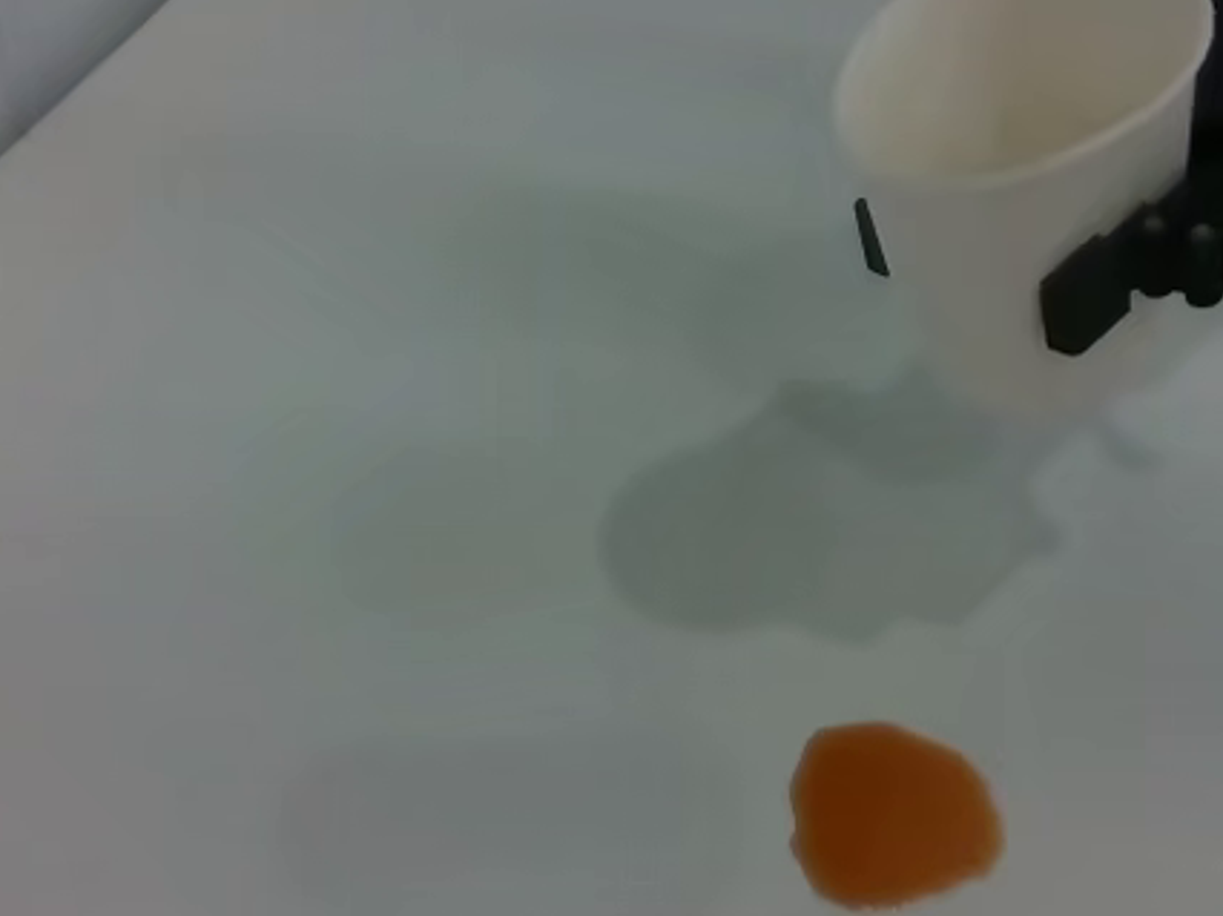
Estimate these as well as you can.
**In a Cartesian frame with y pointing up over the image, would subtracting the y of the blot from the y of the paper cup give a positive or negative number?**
positive

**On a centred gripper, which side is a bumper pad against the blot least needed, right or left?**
left

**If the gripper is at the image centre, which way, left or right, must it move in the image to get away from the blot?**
left

